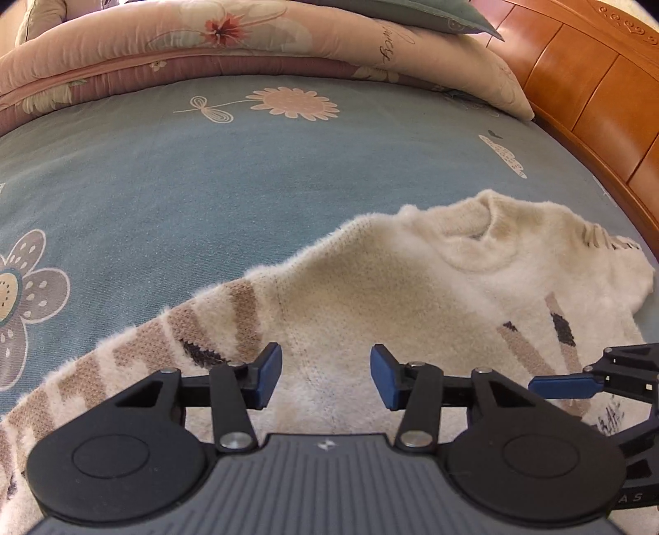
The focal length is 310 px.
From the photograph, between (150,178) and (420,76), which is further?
(420,76)

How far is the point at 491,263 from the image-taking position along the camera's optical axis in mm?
266

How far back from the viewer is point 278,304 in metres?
0.19

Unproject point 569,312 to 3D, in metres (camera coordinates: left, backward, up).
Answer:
(-0.253, -0.245, -0.036)

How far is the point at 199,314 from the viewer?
0.18m

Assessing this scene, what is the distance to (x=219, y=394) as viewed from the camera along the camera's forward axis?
8.2cm

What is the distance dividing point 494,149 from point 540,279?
0.34 metres

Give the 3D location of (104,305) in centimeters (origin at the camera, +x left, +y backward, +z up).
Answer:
(16.1, -18.0, -2.0)

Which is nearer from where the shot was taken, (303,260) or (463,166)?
(303,260)

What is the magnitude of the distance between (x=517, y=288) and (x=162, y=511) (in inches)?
11.85

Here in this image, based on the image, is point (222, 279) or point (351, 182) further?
point (351, 182)

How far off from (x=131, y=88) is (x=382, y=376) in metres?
0.65

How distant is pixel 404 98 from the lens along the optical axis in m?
0.56

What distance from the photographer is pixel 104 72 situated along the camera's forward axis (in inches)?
14.29

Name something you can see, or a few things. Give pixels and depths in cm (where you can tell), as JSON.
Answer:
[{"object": "teal pillow", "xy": [433, 17]}, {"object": "striped sleeve", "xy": [123, 362], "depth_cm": 14.5}, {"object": "blue flowered bedsheet", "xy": [185, 172], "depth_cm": 27.9}, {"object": "wooden headboard", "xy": [597, 94]}, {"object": "folded pink flowered quilt", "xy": [205, 45], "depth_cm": 40.5}, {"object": "fluffy cream sweater", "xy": [370, 280], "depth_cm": 20.4}]

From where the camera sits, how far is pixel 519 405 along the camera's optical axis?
69 millimetres

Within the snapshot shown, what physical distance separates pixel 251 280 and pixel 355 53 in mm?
558

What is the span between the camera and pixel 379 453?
0.172 ft
